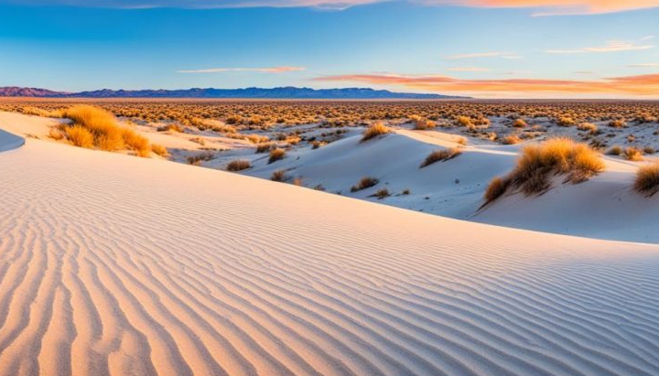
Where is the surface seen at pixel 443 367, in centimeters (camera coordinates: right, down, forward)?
(52, 82, 229)

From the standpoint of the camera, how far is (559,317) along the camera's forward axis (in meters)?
3.06

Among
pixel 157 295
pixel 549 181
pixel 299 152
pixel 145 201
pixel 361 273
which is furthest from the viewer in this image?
pixel 299 152

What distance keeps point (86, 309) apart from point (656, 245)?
240 inches

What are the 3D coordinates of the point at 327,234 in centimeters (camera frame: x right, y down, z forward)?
(-3, 50, 525)

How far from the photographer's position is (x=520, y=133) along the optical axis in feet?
93.8

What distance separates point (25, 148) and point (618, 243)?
11.6m

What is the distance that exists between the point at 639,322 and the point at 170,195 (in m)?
5.72

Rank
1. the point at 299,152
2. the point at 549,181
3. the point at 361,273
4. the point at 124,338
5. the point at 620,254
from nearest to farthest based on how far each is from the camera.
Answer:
1. the point at 124,338
2. the point at 361,273
3. the point at 620,254
4. the point at 549,181
5. the point at 299,152

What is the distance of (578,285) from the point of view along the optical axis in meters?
3.79

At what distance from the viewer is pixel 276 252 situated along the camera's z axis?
433cm

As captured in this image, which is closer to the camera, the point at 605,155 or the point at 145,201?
the point at 145,201

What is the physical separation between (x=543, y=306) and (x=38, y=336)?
296 centimetres

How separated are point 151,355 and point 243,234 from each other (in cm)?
267

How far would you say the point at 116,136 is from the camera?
17.2 metres

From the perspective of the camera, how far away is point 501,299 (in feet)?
10.9

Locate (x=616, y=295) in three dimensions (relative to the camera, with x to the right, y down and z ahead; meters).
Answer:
(2.07, 0.77, 3.61)

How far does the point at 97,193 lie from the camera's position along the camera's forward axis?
6623mm

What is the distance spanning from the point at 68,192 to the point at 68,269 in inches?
140

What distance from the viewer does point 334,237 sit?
202 inches

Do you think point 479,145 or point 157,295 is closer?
point 157,295

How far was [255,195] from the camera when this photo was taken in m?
7.69
